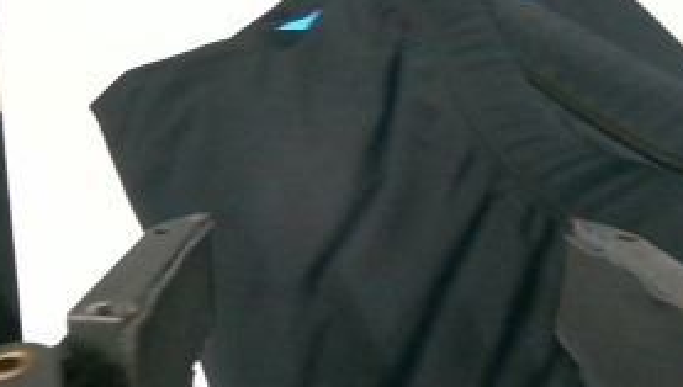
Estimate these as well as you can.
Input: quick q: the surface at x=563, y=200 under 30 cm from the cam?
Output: Yes
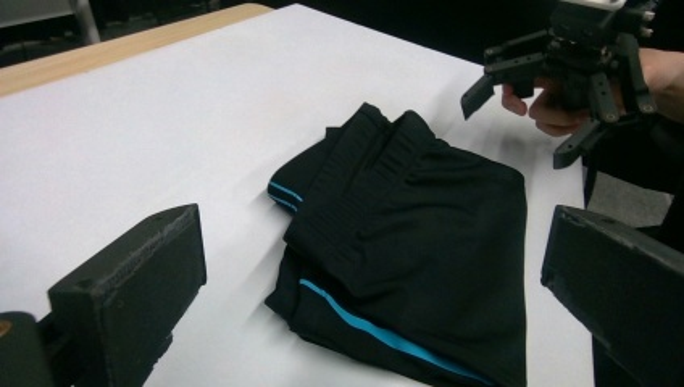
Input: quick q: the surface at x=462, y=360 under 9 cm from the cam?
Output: No
